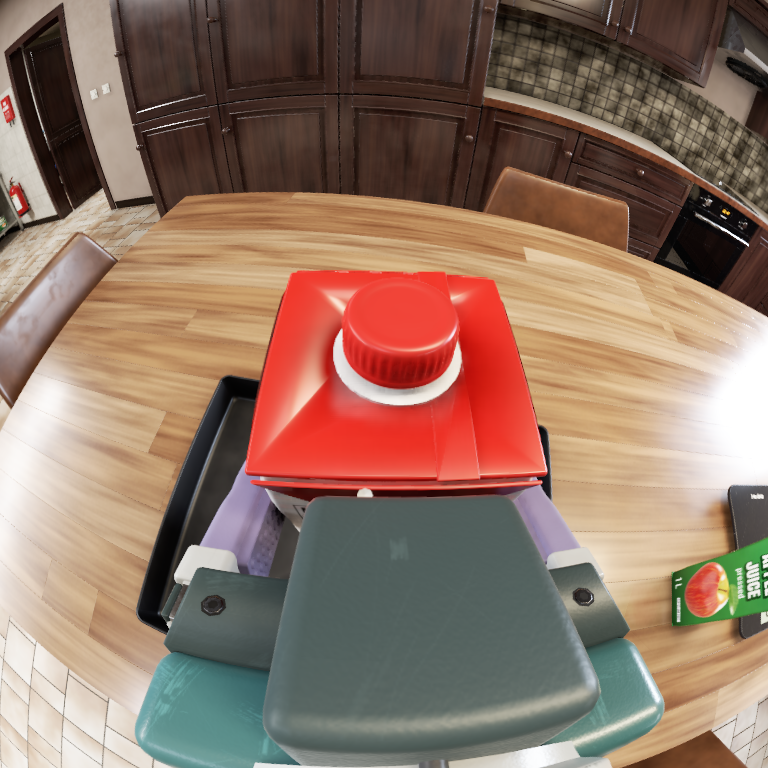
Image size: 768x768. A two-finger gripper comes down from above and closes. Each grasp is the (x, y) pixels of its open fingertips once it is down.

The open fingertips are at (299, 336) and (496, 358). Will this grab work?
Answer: Yes

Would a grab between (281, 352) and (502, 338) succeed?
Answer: Yes

